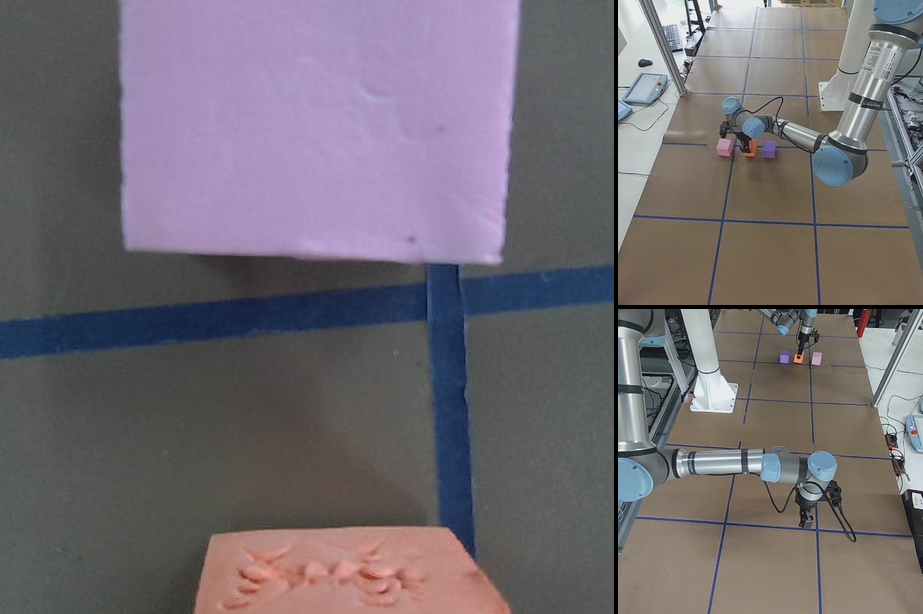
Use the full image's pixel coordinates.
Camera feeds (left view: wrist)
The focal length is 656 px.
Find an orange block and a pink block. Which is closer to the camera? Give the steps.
Orange block: at (357, 601), depth ≈ 12.6 cm
Pink block: at (317, 128), depth ≈ 10.3 cm
Comparison: 10.3 < 12.6
Closer to the camera: pink block
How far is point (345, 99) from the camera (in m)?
0.10
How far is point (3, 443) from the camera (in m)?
0.17
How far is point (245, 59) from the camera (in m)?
0.10
